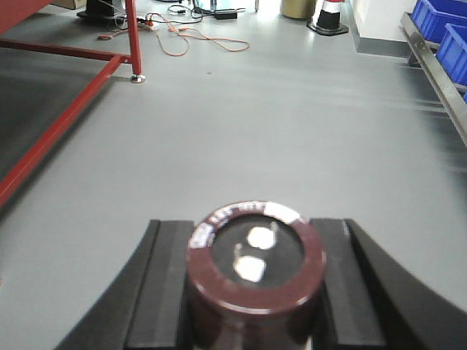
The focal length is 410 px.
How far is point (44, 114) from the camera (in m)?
1.999
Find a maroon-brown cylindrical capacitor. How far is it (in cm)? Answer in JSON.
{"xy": [257, 258], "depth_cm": 9.2}
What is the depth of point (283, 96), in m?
2.357
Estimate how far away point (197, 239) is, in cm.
9.5
